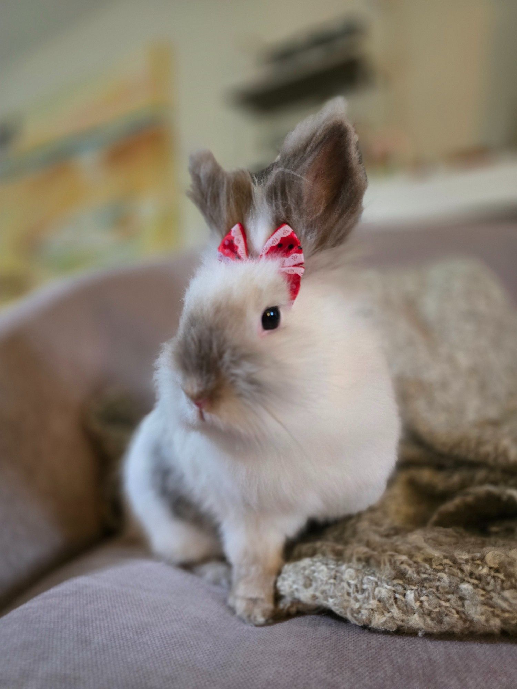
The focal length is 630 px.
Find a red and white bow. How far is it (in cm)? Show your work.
Location: (270, 250)
Opposite edges: (224, 237), (303, 265)
Apparent span = √((303 - 224)² + (265 - 237)²) = 84 px
True span ≈ 4.0 cm
Depth = focal length × true span / apparent span = 630 × 4.0 / 84 = 30.0 cm
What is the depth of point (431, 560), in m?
0.33
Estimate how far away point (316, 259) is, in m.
0.32
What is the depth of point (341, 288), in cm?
33.5
